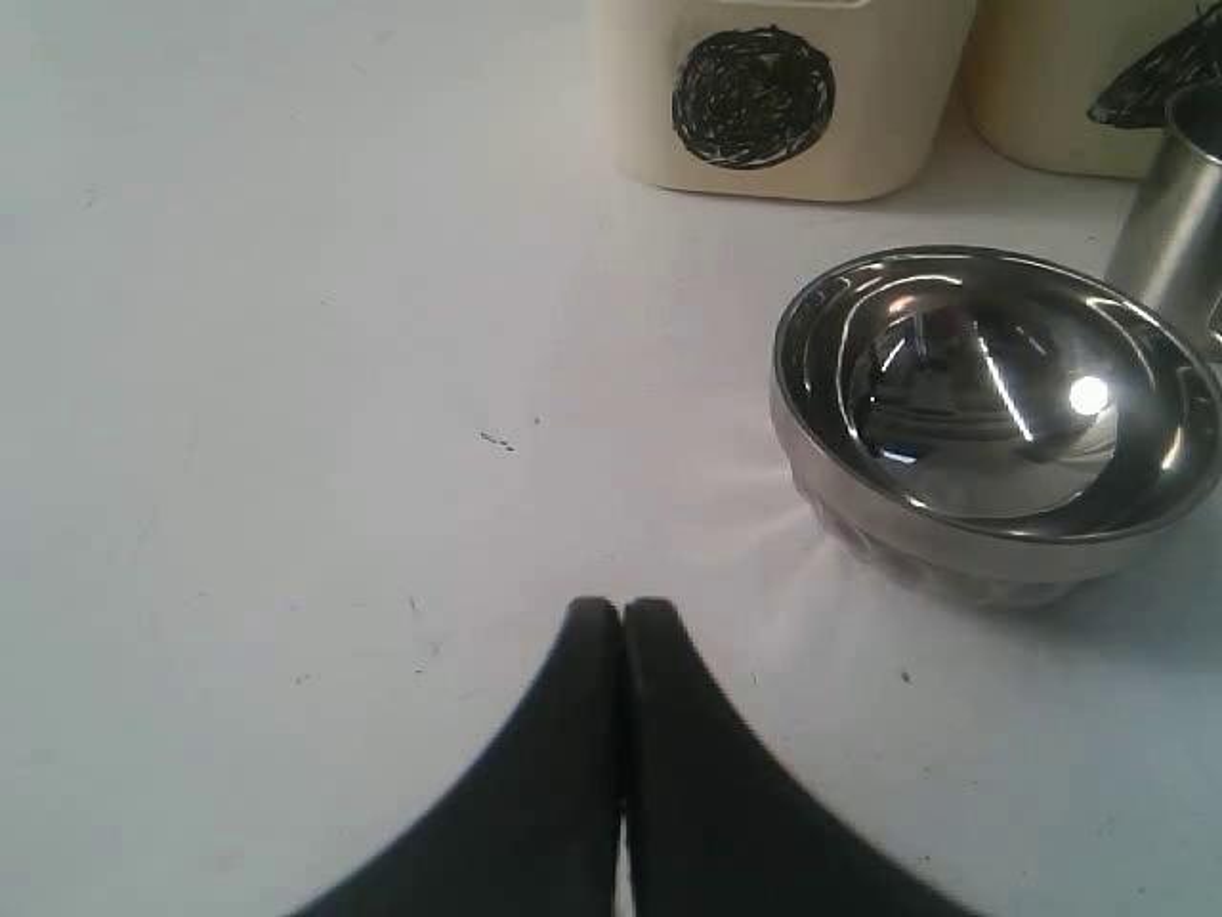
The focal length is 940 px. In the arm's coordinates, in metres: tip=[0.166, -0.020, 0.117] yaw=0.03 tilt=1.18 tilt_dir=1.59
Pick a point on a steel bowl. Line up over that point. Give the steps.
Steel bowl: at (995, 421)
Going straight down, the gripper lands: below the image
Gap right in the image ~ 0.113 m
Gap up in the image ~ 0.134 m
Image right, in the arm's axes = (cos(yaw), sin(yaw)) = (cos(0.03), sin(0.03)) = (1.000, 0.030)
Image up, in the arm's axes = (-sin(yaw), cos(yaw)) = (-0.030, 1.000)
Move = gap right * image right + gap up * image up = 0.113 * (1.000, 0.030) + 0.134 * (-0.030, 1.000) = (0.109, 0.137) m
Target = tip + move = (0.166, -0.020) + (0.109, 0.137) = (0.275, 0.117) m
Length of the move = sqrt(0.109**2 + 0.137**2) = 0.175 m
Lined up already (within 0.02 m)? 0.175 >= 0.02, so no
